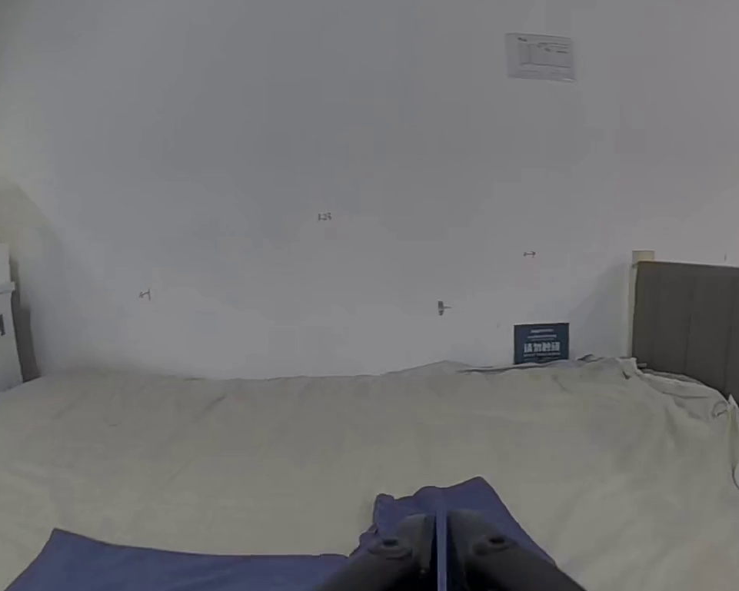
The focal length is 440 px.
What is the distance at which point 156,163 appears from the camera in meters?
1.328

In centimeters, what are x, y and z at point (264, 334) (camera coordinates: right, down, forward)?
(-32.5, 11.7, 133.2)

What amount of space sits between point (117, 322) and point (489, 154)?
52.73 inches

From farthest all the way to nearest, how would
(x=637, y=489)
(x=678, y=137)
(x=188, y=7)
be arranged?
(x=188, y=7), (x=678, y=137), (x=637, y=489)

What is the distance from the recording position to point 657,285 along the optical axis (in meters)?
0.962

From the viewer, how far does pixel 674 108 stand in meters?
1.124

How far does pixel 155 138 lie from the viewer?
132.0 centimetres

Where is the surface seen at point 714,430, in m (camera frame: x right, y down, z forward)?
(0.578, 0.227, 0.557)

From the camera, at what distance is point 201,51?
1.276 meters

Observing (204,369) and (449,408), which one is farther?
(204,369)

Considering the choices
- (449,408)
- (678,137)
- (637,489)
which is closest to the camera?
(637,489)

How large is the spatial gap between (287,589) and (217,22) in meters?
1.560

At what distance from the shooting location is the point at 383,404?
94.4 cm

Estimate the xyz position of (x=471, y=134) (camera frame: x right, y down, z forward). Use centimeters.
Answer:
(28.8, -48.2, 121.6)

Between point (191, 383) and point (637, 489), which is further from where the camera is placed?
point (191, 383)

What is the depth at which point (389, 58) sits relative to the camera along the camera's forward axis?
1.218m

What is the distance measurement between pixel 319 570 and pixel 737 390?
2.562ft

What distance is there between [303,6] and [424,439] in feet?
4.341

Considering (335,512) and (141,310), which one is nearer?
(335,512)

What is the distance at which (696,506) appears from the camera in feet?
1.319

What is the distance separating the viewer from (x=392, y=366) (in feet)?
4.259

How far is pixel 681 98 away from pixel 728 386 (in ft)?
3.411

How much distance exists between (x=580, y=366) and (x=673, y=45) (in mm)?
1163
